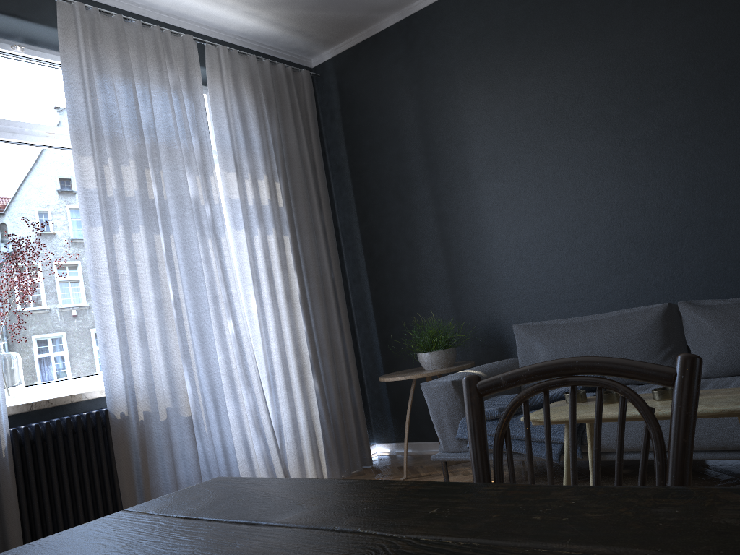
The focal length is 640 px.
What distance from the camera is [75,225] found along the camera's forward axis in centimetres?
346

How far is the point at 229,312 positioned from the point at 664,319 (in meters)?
2.28

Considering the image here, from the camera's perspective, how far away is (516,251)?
3928 millimetres

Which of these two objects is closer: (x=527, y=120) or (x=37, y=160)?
(x=37, y=160)

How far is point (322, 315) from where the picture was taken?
4196 mm

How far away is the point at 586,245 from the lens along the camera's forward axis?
366cm

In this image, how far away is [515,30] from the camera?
3852 mm

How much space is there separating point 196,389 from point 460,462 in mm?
1412

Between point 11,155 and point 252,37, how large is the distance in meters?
1.83

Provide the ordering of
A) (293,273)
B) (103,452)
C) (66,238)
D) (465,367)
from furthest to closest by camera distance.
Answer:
1. (293,273)
2. (465,367)
3. (66,238)
4. (103,452)

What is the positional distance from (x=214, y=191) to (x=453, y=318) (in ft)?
5.64

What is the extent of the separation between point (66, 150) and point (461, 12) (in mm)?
2517

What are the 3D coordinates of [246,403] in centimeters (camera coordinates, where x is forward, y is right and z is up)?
(362, -70, -65)

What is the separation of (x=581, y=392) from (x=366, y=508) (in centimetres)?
172

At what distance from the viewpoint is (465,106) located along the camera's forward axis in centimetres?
409

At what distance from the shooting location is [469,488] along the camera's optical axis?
0.65 m

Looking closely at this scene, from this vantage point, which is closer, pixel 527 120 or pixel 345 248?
pixel 527 120

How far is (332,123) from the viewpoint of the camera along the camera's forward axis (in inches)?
189

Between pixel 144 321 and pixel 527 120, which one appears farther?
pixel 527 120

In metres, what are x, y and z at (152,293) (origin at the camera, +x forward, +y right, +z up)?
(3.31, -1.12, -0.03)

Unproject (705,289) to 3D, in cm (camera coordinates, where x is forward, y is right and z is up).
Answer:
(329, 172, -1)

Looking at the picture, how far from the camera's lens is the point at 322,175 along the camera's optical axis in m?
4.44

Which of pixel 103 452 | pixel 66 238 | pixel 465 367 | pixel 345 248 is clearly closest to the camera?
pixel 103 452
